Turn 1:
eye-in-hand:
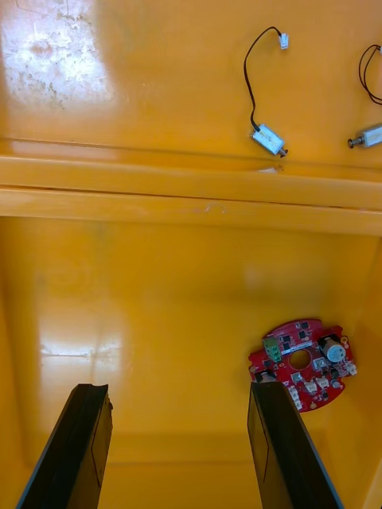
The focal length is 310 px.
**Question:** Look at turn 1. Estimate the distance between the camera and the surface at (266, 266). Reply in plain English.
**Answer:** 10.0 inches or so.

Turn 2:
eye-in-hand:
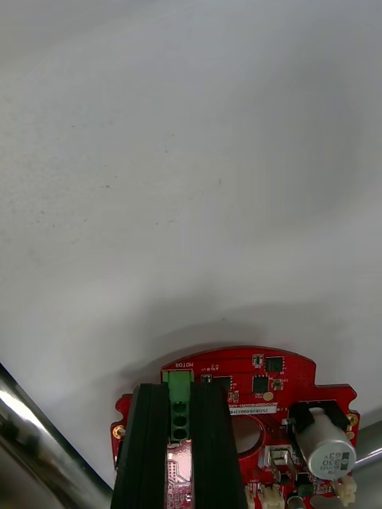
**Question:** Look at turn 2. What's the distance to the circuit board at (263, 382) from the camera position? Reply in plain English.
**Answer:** Looks like 4.5 inches.

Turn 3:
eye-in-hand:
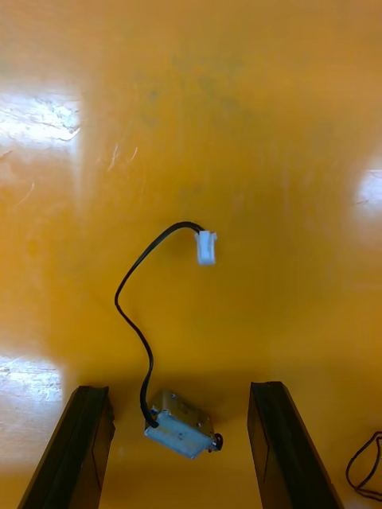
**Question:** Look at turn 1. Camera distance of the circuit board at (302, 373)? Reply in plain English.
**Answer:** I'd say 10.9 inches.

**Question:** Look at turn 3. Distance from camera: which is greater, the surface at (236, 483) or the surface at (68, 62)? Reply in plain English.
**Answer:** The surface at (236, 483) lies farther out.

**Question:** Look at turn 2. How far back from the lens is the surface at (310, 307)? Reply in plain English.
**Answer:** 4.6 inches or so.

